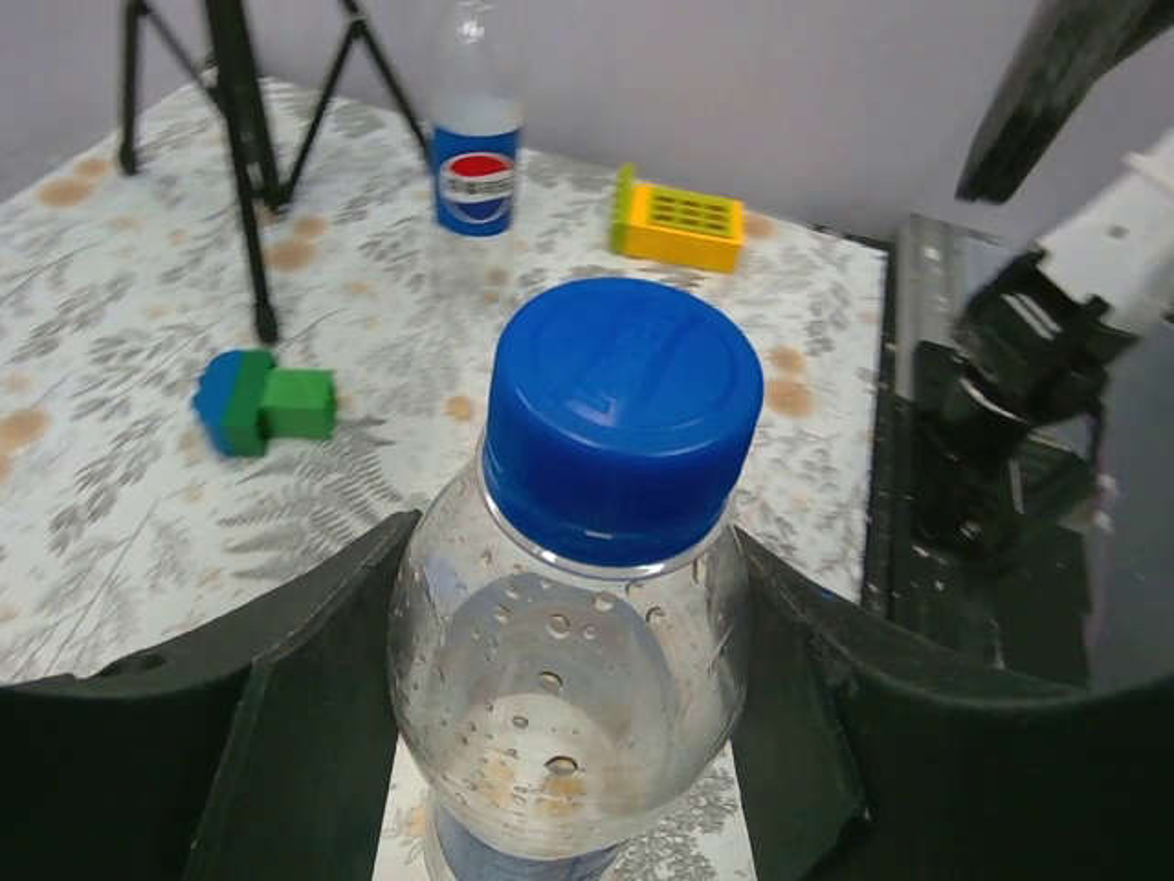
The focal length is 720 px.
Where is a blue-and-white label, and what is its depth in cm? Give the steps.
Position in the image: (474, 175)
Opposite edges: (433, 180), (515, 184)
Span in the image = sqrt((515 - 433)^2 + (184 - 180)^2) = 82 px
Real span: about 5.5 cm
Distance from the camera = focal length * real span / span in the image = 720 * 5.5 / 82 = 48.3 cm
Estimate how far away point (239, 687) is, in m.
0.069
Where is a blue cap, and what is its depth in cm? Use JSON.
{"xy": [626, 393], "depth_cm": 7.3}
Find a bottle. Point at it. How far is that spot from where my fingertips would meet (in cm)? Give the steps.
Where the fingertips would meet: pixel (565, 534), depth: about 14.9 cm
Bottle: pixel (474, 78), depth: about 42.6 cm
Forward = object depth - fingertip depth = 42.6 - 14.9 = 27.7 cm
Right of the fingertips: about -5.7 cm
Down from the fingertips: about -23.8 cm
Straight-line distance = sqrt(forward^2 + right^2 + down^2) = sqrt(27.7^2 + (-5.7)^2 + (-23.8)^2) = 37.0 cm
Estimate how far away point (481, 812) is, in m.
0.110
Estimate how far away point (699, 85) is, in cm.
66.6
